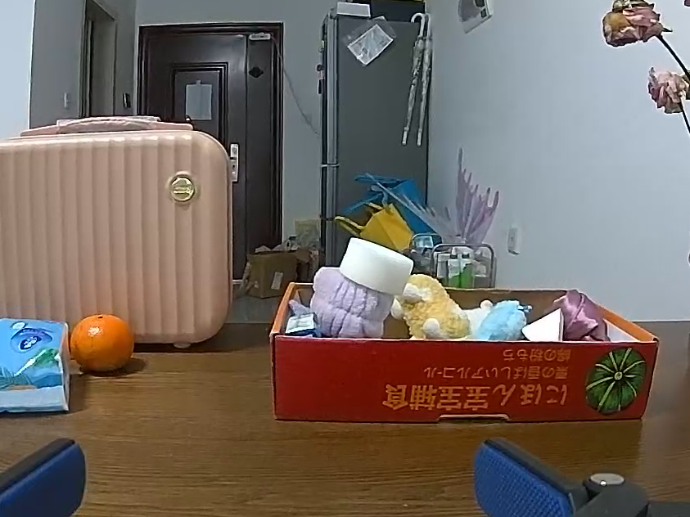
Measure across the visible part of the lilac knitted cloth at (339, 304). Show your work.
Real size: about 6.6 cm
Endpoints: (313, 295), (383, 319)
Size in the image = sqrt((383 - 313)^2 + (319 - 295)^2) = 74 px
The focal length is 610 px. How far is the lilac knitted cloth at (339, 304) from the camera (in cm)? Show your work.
Depth = focal length * real size / size in the image = 610 * 6.6 / 74 = 54.4 cm
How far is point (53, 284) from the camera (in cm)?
63.3
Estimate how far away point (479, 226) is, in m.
2.385
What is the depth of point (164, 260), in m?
0.635
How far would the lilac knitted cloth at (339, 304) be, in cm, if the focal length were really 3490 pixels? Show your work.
Depth = focal length * real size / size in the image = 3490 * 6.6 / 74 = 311.3 cm
